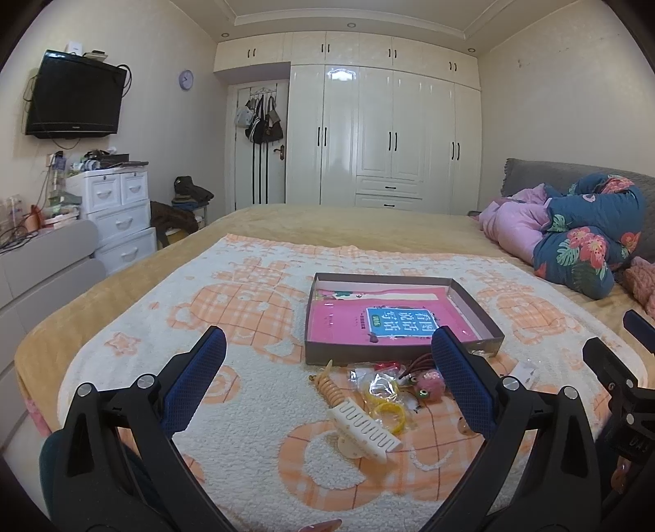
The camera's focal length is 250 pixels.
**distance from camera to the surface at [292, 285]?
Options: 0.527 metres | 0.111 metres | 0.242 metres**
0.527 metres

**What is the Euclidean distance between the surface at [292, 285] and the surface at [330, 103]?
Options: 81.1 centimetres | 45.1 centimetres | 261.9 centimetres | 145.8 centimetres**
261.9 centimetres

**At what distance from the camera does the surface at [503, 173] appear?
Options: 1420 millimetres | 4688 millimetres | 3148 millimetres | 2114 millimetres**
2114 millimetres

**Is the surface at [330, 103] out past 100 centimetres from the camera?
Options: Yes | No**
Yes

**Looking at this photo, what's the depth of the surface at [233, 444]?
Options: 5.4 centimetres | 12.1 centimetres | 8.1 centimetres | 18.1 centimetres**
18.1 centimetres

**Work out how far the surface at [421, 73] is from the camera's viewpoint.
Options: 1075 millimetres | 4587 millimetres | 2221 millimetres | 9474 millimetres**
2221 millimetres

